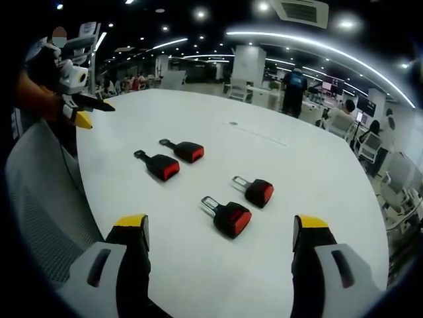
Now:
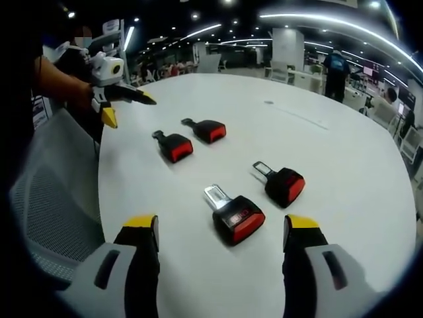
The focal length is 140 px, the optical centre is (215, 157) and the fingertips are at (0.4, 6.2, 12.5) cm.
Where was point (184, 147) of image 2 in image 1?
[173, 167]
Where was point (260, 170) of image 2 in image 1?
[238, 182]
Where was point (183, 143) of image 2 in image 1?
[171, 163]
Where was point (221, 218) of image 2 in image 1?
[221, 219]
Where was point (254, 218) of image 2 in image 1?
[245, 216]
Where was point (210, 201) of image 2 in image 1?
[206, 208]
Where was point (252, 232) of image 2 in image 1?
[244, 227]
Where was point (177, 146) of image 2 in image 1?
[166, 166]
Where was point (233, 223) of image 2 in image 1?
[232, 220]
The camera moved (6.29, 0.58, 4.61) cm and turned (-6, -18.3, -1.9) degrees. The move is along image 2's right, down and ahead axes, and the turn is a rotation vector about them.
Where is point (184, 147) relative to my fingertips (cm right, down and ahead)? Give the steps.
In image 1: (173, 167)
Lens distortion: small
Without the rotation = (173, 167) rotated by (6, 18.3, 1.9) degrees = (219, 151)
Shift in x = 219 − 184 = 35 px
Pixels from centre = 219 − 215 = 4 px
Depth = (focal length × move right − pixels from centre × move ahead) ÷ shift = (140 × 6.29 − 4 × 4.61) ÷ 35 = (880.6 − 18.44) ÷ 35 = 862.16 ÷ 35 = 24.6 cm
Right of the camera = (x − centre x) × depth ÷ focal length = (184 − 215) × 24.6 ÷ 140 = -5.4 cm
Down from the camera = (y − centre y) × depth ÷ focal length = (147 − 157) × 24.6 ÷ 140 = -1.8 cm
From the fingertips = (right, down, depth) − fingertips = (-5.4, -1.8, 24.6) − (0.4, 6.2, 12.5) = (-5.8, -8.0, 12.1) cm
Between the fingers? no
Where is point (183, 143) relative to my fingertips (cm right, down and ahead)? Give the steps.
In image 1: (171, 163)
Lens distortion: small
Without the rotation = (171, 163) rotated by (6, 18.3, 1.9) degrees = (217, 148)
Shift in x = 217 − 183 = 34 px
Pixels from centre = 217 − 215 = 2 px
Depth = (focal length × move right − pixels from centre × move ahead) ÷ shift = (140 × 6.29 − 2 × 4.61) ÷ 34 = (880.6 − 9.22) ÷ 34 = 871.38 ÷ 34 = 25.6 cm
Right of the camera ≈ -6.0 cm
Down from the camera ≈ -2.6 cm
From the fingertips = (right, down, depth) − fingertips = (-6.0, -2.6, 25.6) − (0.4, 6.2, 12.5) = (-6.4, -8.8, 13.1) cm
Between the fingers? no
